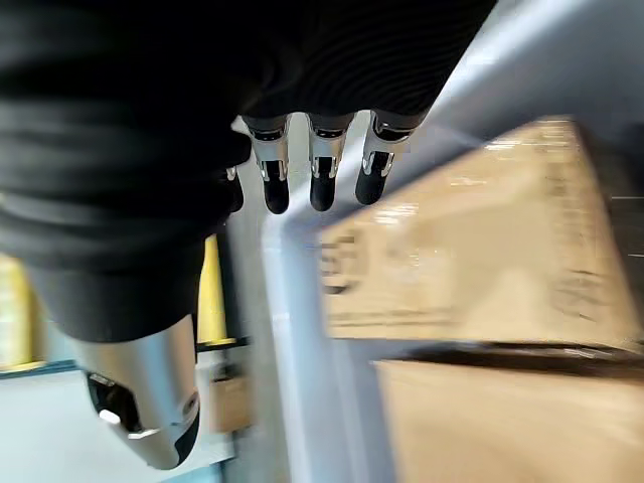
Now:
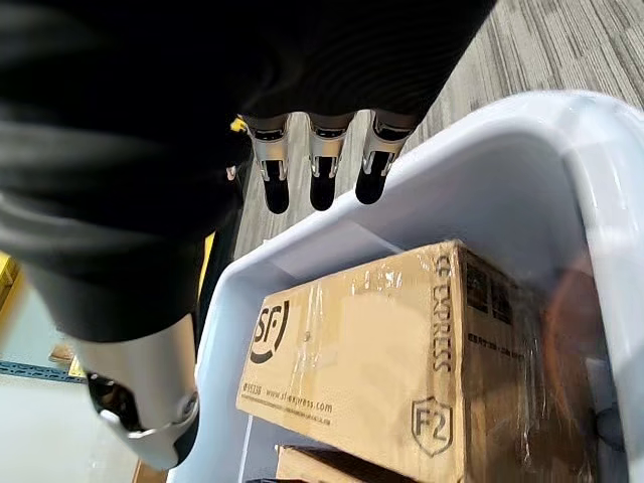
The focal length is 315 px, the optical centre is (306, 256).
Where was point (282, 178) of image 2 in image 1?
on the gripper
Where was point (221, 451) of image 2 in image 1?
[313, 379]
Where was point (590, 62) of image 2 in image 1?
out of view
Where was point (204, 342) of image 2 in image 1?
[269, 291]
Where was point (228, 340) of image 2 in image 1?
[291, 283]
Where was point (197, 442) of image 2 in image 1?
[290, 377]
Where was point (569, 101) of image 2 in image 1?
out of view
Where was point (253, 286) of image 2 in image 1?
[302, 226]
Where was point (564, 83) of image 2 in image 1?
out of view
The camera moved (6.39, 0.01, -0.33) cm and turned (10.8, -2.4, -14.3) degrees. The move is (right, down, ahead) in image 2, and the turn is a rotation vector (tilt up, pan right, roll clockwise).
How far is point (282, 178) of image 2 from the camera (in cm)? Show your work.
In image 1: it moves with the camera, so can't triangulate
Depth by eye ≈ 15.8 cm
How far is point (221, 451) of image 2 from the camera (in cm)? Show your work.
In image 1: (313, 379)
Lens distortion: small
With the camera's turn undone = (313, 379) rotated by (-10.8, 2.4, 14.3) degrees = (286, 452)
Parallax in x = 286 - 221 = 65 px
Pixels from centre = 286 - 306 = -20 px
Depth = (focal length · move right - pixels from centre · move ahead) / parallax = (315 · 6.39 - (-20) · (-0.33)) / 65 = (2012.85 - 6.6) / 65 = 2006.25 / 65 = 30.9 cm
